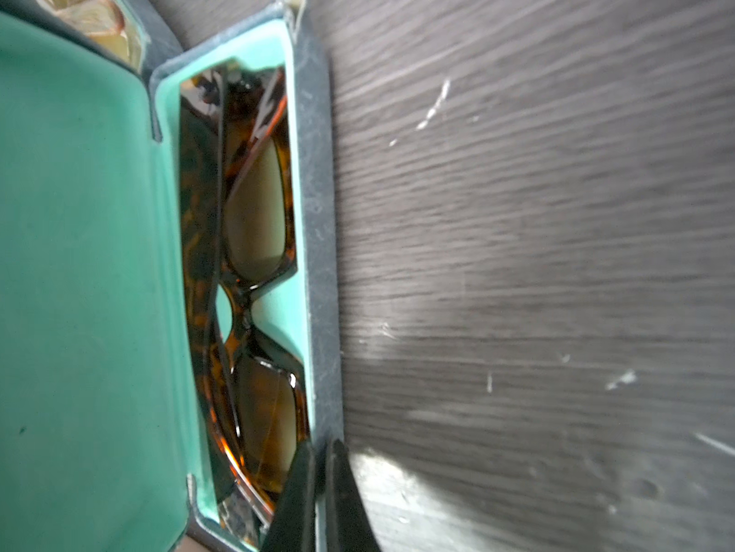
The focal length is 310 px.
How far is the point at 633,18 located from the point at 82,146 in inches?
5.36

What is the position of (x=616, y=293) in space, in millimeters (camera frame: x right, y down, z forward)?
(51, 3, 71)

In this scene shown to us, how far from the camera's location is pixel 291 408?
9.6cm

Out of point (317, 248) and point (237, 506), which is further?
point (237, 506)

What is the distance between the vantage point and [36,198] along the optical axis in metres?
0.074

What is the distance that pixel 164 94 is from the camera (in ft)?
0.317

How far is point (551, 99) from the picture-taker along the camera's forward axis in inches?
2.81

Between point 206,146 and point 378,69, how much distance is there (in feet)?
0.190

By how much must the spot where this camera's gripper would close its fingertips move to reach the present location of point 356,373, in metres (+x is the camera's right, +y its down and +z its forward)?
(0.006, -0.021, 0.007)

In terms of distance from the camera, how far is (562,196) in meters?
0.073

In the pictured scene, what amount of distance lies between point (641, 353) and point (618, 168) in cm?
3.6

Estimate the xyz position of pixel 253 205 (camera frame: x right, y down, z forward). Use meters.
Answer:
(-0.036, -0.021, 0.094)

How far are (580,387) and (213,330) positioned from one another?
0.347 feet

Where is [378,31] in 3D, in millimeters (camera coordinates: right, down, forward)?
(2, -61, 84)

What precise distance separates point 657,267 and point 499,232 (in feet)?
0.094

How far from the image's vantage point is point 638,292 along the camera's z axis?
0.229 ft

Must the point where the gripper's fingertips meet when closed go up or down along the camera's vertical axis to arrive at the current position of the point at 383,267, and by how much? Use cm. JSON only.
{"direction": "up", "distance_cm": 5.3}

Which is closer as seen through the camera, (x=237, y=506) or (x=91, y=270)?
(x=91, y=270)

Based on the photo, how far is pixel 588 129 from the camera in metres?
0.070

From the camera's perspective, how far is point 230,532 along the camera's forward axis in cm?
11.1

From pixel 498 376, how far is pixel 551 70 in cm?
6.6

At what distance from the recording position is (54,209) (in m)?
0.078

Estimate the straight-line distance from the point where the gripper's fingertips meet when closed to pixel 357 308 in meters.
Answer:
0.042

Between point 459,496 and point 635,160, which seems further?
point 459,496

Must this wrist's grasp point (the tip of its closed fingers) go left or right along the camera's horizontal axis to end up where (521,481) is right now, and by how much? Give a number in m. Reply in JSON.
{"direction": "right", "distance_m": 0.050}
